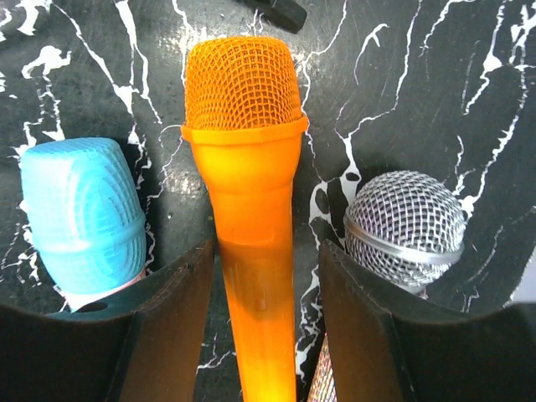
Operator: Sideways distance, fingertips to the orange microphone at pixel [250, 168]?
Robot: Left 5 mm
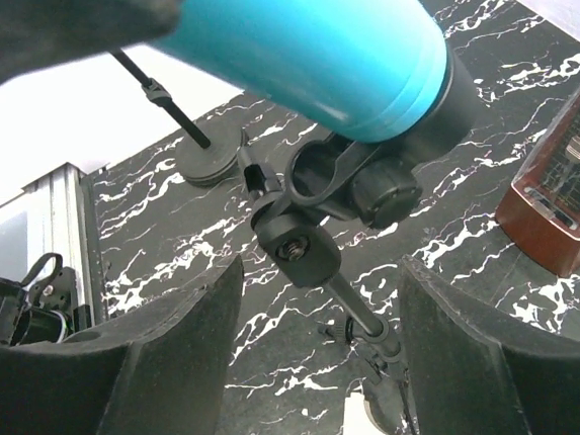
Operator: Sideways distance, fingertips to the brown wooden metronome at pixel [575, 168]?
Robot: Right 195 mm
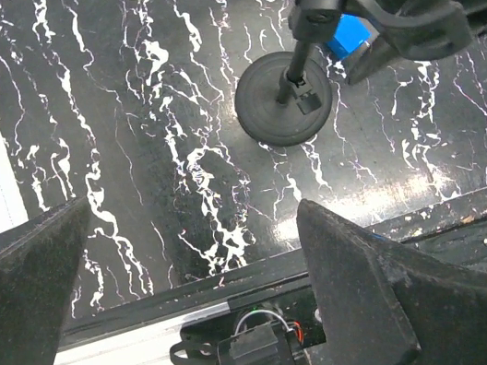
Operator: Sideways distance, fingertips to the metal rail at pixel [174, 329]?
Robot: Left 27 mm
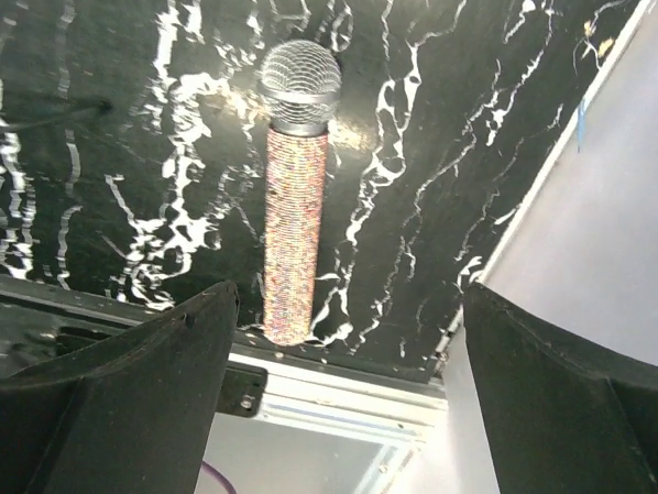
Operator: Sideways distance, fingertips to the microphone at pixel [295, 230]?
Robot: Left 39 mm
